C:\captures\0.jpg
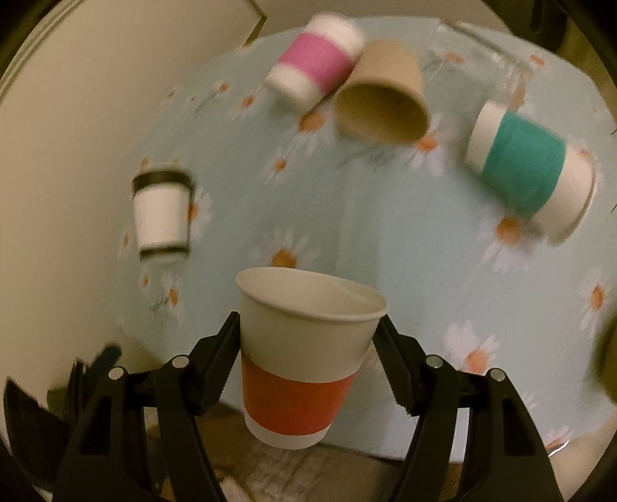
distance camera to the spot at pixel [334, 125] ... 190 mm
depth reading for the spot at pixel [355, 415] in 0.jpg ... 156 mm
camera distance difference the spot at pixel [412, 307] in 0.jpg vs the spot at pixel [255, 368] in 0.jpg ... 62 mm
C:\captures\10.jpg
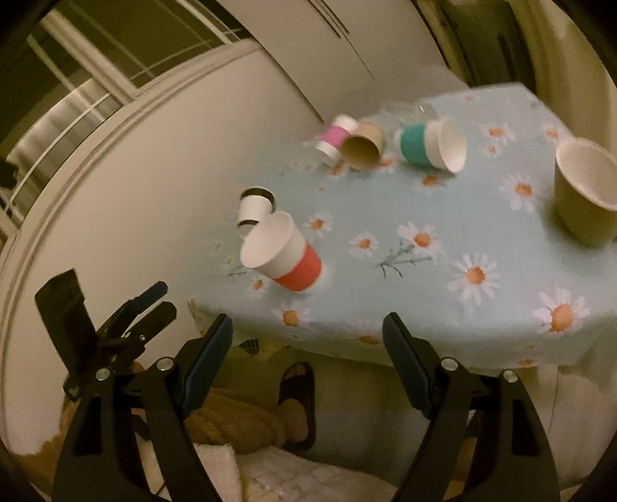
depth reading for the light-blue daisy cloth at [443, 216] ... 238 mm
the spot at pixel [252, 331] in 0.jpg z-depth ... 88 mm
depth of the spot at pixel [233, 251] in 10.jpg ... 495 mm
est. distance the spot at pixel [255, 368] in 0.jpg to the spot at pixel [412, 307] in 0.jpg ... 116 mm
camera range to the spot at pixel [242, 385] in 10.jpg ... 776 mm
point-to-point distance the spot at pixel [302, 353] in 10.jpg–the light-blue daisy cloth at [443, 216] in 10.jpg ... 645 mm
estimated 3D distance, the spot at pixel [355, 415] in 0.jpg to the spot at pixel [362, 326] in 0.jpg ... 126 mm
